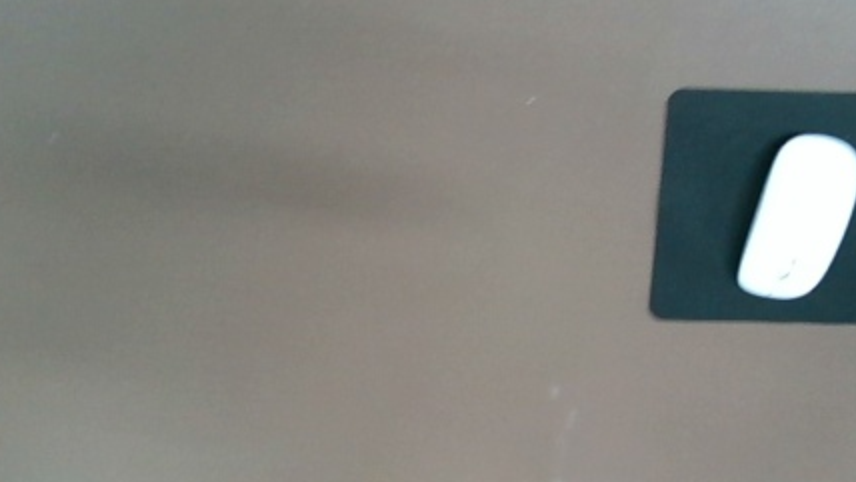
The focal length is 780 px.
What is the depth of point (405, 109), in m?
0.488
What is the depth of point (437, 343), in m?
0.557
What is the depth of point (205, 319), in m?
0.550
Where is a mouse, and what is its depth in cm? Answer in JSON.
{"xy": [817, 173], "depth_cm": 48.3}
